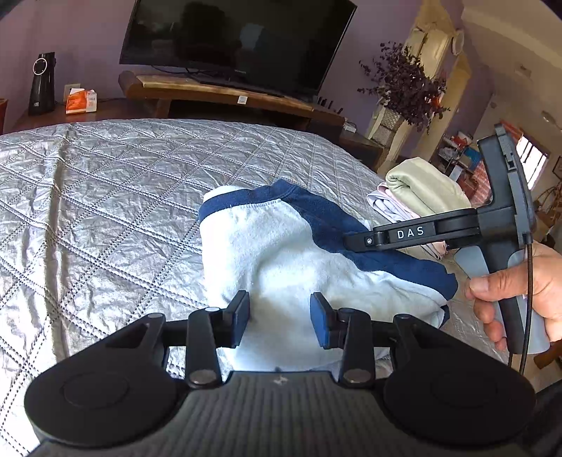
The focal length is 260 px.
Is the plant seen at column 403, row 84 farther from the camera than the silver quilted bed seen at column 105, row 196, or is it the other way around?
the plant
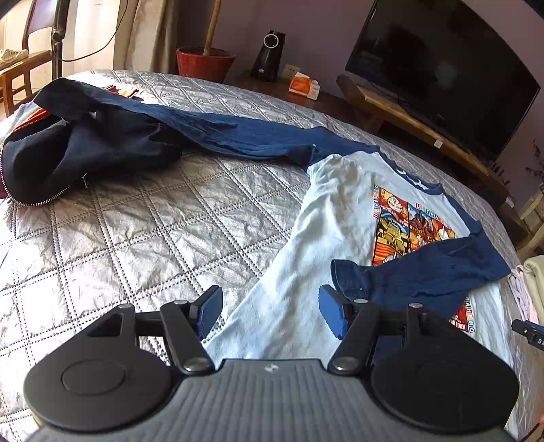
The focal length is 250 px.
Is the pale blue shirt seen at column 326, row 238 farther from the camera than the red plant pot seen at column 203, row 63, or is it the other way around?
the red plant pot
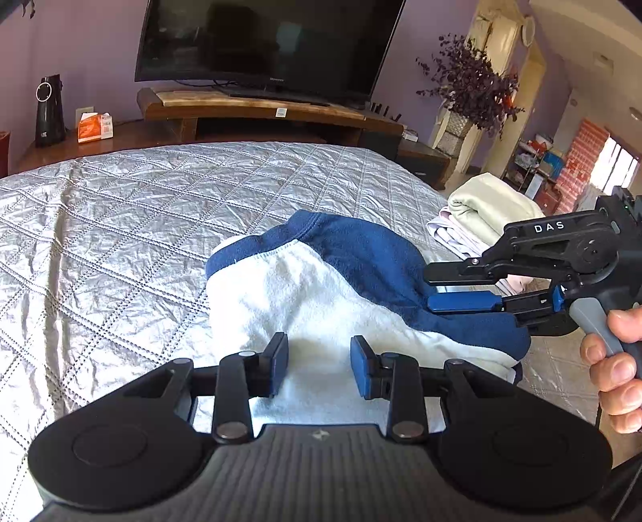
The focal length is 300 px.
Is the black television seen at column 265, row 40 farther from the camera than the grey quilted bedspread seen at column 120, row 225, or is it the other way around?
the black television
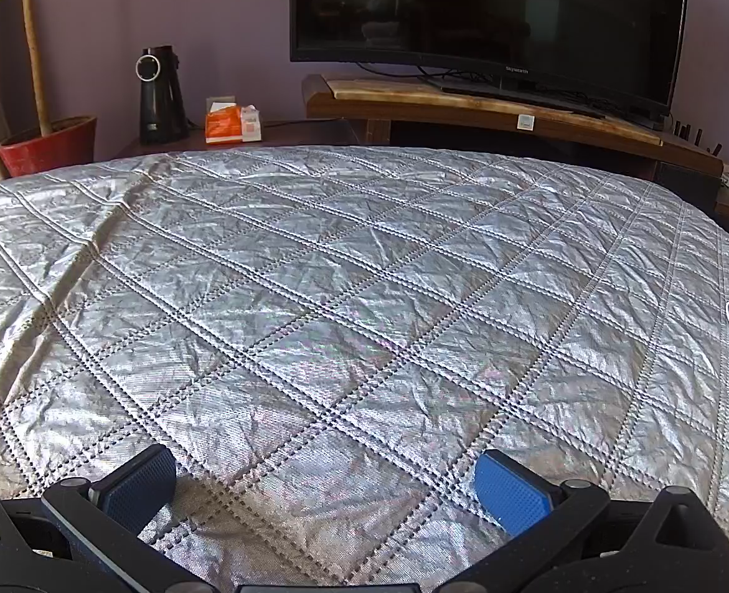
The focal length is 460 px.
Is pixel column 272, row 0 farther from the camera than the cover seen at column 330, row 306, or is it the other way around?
pixel column 272, row 0
